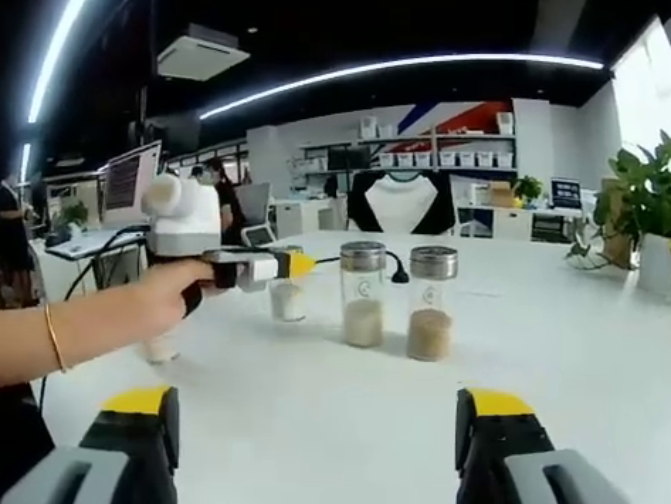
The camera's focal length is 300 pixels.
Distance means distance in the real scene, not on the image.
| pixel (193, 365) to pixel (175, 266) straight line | 14.6 centimetres. |
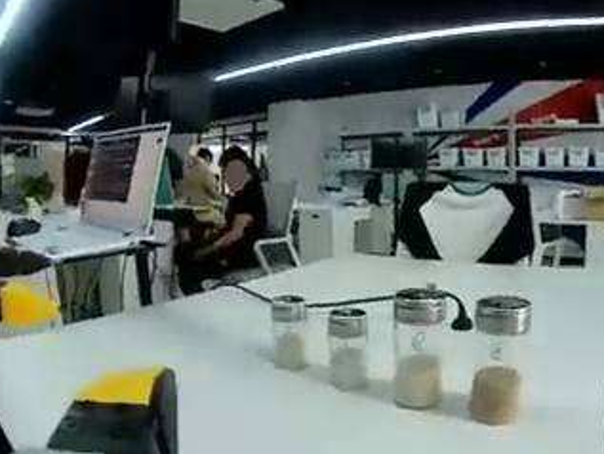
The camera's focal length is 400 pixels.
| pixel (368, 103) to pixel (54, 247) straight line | 540.9 centimetres. |
